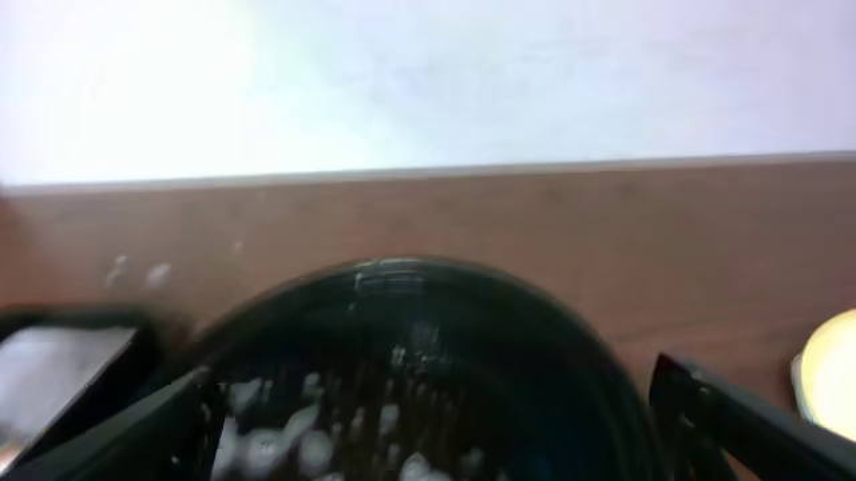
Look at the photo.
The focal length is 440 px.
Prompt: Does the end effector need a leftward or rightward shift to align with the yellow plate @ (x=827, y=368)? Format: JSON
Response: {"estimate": "right"}

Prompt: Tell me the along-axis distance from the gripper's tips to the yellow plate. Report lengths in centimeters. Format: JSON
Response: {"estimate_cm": 14.9}

